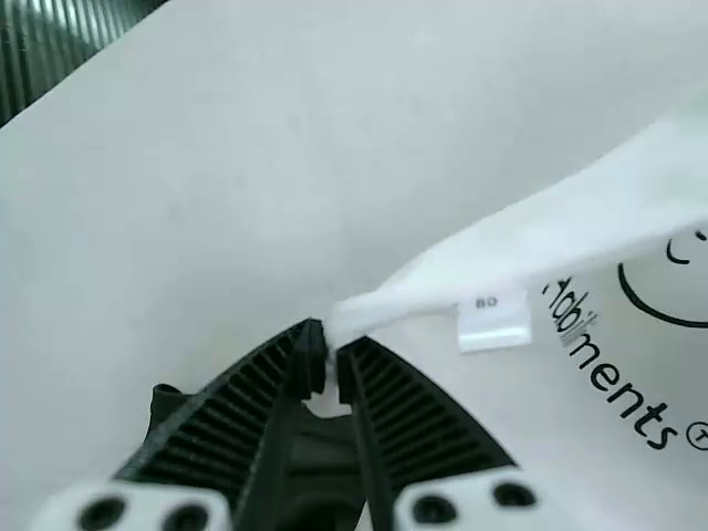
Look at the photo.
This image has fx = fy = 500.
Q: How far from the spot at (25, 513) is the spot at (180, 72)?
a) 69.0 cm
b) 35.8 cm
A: b)
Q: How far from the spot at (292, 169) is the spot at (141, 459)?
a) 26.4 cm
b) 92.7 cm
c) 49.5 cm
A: a)
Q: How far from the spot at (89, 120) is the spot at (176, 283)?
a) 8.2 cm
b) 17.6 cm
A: b)
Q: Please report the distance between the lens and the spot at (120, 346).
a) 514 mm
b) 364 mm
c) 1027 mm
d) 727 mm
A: b)
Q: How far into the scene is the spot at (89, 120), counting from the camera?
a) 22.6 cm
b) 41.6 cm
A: b)
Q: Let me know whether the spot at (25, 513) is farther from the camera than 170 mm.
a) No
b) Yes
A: b)
